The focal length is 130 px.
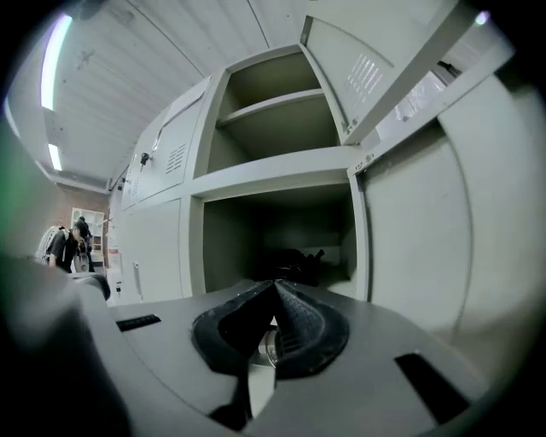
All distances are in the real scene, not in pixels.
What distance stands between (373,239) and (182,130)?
0.447 meters

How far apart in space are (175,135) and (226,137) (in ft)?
0.476

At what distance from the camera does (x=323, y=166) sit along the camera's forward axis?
14.0 centimetres

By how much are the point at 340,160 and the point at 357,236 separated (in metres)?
0.088

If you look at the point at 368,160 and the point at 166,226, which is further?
the point at 166,226

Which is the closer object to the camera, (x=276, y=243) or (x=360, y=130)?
(x=360, y=130)

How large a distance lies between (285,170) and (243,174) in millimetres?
59

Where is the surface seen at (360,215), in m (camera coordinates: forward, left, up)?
(0.122, -0.091, 0.002)

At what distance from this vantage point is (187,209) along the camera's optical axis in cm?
19.9

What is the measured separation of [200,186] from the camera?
0.196 meters

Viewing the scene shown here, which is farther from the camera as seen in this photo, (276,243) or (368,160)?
(276,243)

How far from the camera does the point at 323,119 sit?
28.1 centimetres

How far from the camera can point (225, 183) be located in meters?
0.180

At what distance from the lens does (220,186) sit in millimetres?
182

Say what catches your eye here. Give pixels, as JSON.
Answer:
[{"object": "umbrella", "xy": [294, 259]}]

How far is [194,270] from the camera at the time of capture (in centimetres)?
19.1

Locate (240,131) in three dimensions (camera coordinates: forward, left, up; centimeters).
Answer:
(32.5, 9.9, 24.7)

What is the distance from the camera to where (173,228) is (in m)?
0.206
